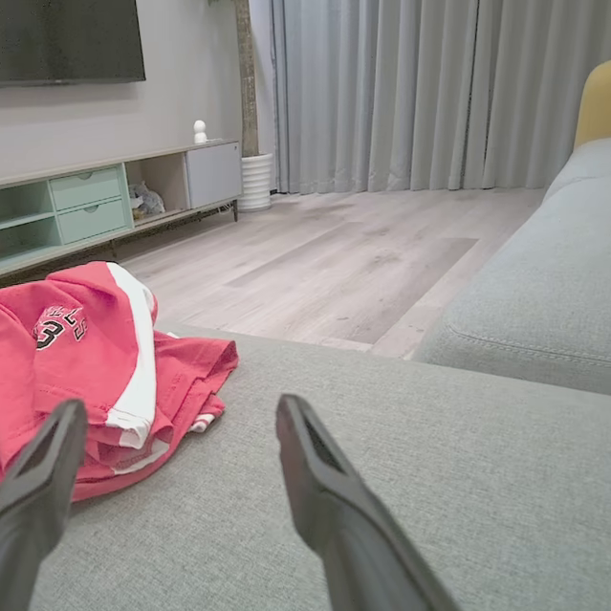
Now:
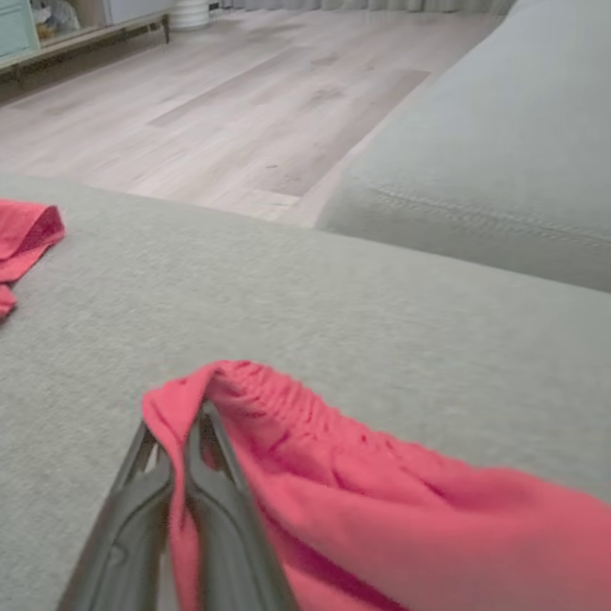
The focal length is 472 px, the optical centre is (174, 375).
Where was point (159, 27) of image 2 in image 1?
[227, 209]
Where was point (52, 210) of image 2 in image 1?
[232, 344]
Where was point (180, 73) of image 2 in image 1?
[249, 244]
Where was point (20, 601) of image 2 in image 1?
[307, 591]
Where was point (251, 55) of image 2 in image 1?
[311, 229]
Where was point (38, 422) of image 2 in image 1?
[275, 483]
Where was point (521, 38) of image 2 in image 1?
[567, 216]
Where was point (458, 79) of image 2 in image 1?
[519, 250]
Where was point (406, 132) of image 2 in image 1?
[486, 291]
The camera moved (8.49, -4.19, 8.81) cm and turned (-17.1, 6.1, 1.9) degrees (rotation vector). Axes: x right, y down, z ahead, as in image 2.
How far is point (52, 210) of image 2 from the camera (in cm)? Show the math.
Same point in image 1: (232, 344)
Lens distortion: small
Corrected for the turn = (232, 344) rotated by (17.1, -6.1, -1.9) degrees = (180, 195)
Parallax in x = 180 - 52 = 128 px
Pixels from centre = 180 - 174 = 6 px
Depth = (focal length * move right - pixels from centre * move ahead) / parallax = (472 * 8.49 - 6 * 8.81) / 128 = (4007.28 - 52.86) / 128 = 3954.42 / 128 = 30.9 cm
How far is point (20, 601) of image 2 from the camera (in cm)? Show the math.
Same point in image 1: (307, 591)
Lens distortion: small
Corrected for the turn = (307, 591) rotated by (17.1, -6.1, -1.9) degrees = (250, 431)
Parallax in x = 250 - 20 = 230 px
Pixels from centre = 250 - 174 = 76 px
Depth = (focal length * move right - pixels from centre * move ahead) / parallax = (472 * 8.49 - 76 * 8.81) / 230 = (4007.28 - 669.56) / 230 = 3337.72 / 230 = 14.5 cm
